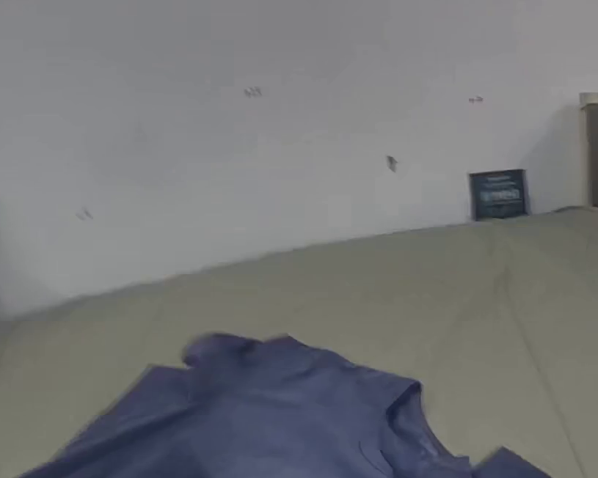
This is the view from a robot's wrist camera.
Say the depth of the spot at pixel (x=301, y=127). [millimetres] Approximately 1196 mm
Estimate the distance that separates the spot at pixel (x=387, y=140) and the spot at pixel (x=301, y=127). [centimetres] Approximately 24.0 cm
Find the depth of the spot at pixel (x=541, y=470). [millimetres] Approximately 268 mm
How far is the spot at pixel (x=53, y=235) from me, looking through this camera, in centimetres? Approximately 134.5 cm
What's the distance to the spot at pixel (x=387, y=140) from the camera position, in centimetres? Approximately 118.1 cm
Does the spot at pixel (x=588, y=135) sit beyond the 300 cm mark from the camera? No
